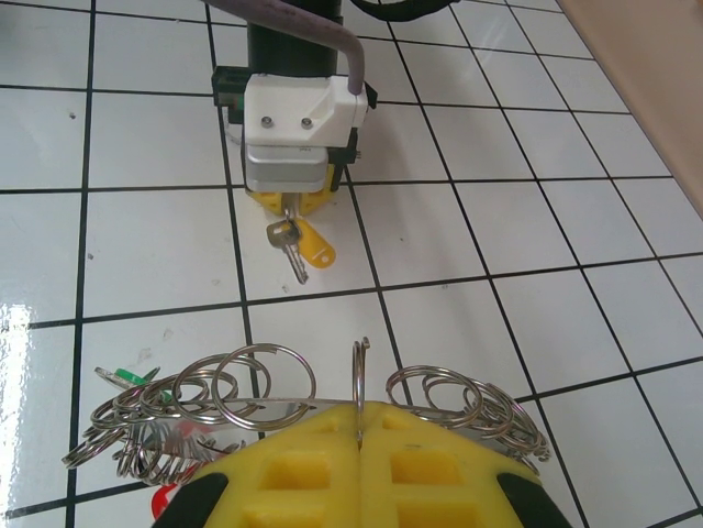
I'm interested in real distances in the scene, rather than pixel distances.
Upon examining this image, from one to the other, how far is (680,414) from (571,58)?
1.485 feet

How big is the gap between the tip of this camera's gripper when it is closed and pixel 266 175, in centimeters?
16.0

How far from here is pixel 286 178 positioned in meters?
0.227

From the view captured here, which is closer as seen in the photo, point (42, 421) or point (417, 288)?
point (42, 421)

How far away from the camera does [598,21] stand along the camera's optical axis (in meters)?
0.626

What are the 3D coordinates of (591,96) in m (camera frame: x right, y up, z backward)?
(0.300, 0.215, -0.537)

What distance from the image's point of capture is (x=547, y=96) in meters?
0.511

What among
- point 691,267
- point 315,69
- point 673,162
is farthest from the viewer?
point 673,162

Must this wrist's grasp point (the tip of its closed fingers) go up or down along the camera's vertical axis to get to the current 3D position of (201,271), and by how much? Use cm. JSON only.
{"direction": "up", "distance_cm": 3.3}

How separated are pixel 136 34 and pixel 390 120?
0.801 ft

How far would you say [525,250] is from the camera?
1.266ft

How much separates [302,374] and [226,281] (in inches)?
3.27

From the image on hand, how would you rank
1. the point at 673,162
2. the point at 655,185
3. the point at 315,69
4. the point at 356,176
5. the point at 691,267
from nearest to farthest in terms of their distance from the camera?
the point at 315,69 < the point at 356,176 < the point at 691,267 < the point at 655,185 < the point at 673,162

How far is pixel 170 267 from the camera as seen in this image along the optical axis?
0.966ft

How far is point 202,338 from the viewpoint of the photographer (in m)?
0.278

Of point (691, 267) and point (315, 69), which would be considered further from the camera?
point (691, 267)

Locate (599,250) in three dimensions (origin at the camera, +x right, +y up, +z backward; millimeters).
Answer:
(236, 17, -410)

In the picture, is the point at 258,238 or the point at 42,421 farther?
the point at 258,238

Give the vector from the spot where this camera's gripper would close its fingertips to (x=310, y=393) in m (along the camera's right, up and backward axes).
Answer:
(-0.028, -0.045, -0.184)

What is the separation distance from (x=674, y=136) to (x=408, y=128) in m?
0.369

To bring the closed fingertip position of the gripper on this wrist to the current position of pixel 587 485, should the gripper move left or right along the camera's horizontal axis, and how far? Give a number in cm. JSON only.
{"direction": "right", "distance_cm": 16.1}

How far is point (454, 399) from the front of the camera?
0.303 metres

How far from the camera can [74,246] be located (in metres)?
0.284

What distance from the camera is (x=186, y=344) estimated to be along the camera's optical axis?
0.273 meters

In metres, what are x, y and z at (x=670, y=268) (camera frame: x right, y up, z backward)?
(0.315, 0.000, -0.423)

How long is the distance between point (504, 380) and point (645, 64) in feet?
1.667

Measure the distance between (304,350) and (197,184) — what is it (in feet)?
0.501
